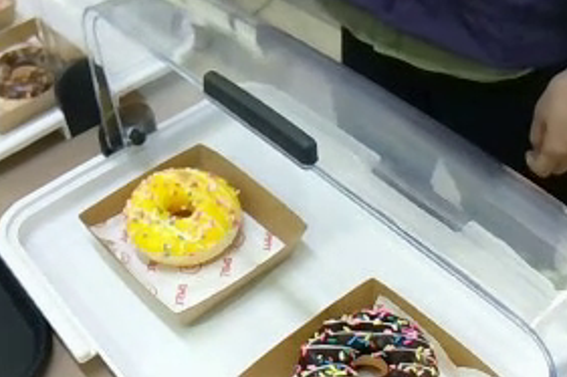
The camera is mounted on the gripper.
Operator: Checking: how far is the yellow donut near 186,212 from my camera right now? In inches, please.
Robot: 23.1 in.
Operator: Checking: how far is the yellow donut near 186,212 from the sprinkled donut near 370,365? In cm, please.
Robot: 20.4 cm.
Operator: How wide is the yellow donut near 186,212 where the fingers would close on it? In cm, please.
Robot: 9.1 cm.
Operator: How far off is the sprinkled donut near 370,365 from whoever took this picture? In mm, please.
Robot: 459 mm.
